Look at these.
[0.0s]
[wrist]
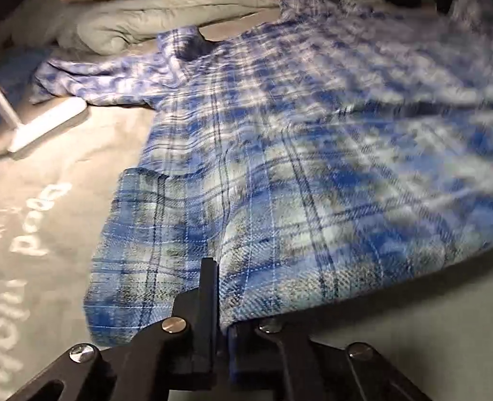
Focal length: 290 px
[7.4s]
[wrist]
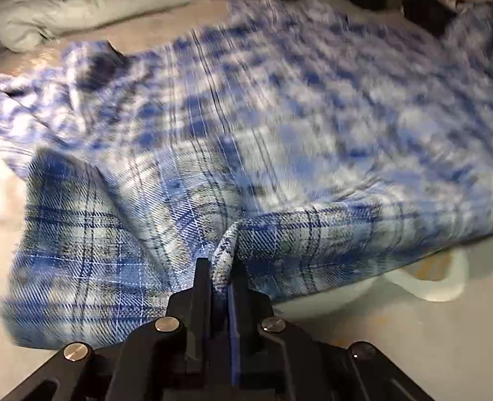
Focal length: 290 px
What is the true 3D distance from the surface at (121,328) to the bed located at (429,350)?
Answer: around 15.3 cm
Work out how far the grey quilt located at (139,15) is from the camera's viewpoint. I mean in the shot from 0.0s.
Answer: around 61.5 cm
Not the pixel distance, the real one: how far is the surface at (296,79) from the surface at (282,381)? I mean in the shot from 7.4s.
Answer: around 27.2 cm
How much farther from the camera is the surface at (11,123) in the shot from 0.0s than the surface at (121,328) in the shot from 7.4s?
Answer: 18.7 cm
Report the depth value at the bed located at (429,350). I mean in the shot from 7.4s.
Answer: around 11.5 cm
